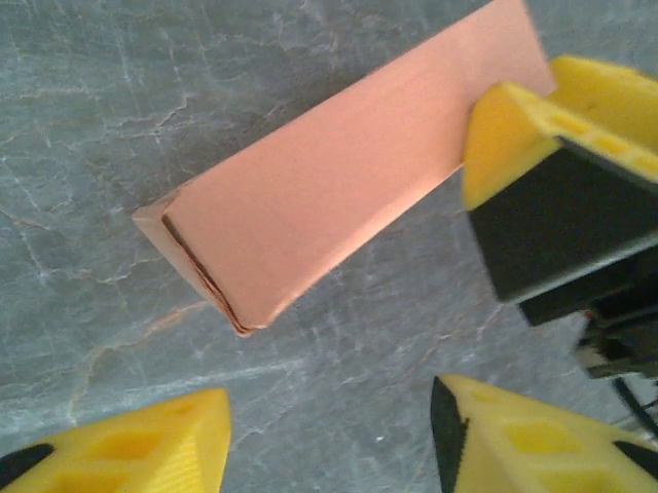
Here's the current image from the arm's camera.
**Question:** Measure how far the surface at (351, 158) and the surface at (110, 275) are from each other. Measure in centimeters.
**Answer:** I'd say 12.9 centimeters.

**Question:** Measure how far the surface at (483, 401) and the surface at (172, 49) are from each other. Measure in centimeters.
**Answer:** I'd say 18.9 centimeters.

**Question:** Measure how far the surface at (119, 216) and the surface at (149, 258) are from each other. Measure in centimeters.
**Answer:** I'd say 2.3 centimeters.

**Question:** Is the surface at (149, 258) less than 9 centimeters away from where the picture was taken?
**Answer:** No.

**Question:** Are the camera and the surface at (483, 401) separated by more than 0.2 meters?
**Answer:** No.

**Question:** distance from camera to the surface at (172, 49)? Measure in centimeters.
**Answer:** 18.3 centimeters, roughly.

